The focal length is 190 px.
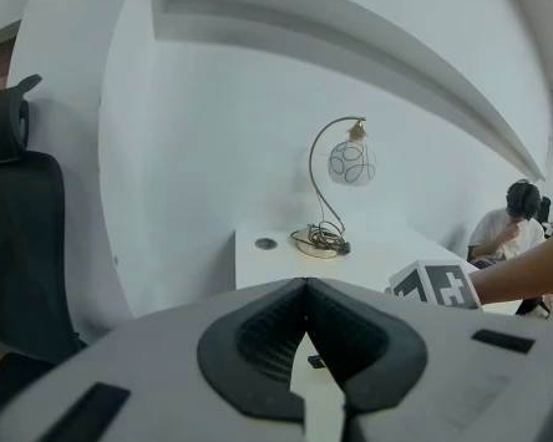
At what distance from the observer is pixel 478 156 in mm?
801

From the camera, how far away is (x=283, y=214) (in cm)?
66.6

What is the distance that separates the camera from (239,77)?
45.6 cm

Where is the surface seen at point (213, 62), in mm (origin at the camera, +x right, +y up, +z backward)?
(-201, 446, -423)

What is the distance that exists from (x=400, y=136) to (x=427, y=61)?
0.335 m

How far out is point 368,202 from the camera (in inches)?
28.50

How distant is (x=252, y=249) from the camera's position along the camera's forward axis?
559 mm

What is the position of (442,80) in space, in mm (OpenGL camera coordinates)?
(746, 620, -498)

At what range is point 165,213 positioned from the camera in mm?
584

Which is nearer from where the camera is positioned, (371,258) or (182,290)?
(371,258)

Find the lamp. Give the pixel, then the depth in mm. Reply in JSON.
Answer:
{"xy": [350, 163], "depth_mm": 420}

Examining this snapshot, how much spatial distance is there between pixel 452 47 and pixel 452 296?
90.1cm

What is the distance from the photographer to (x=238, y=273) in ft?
1.507

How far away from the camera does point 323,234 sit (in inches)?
23.82

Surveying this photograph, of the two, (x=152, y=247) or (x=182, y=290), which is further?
(x=182, y=290)

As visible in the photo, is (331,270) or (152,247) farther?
(152,247)

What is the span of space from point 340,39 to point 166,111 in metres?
0.620

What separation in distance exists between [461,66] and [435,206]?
2.437ft
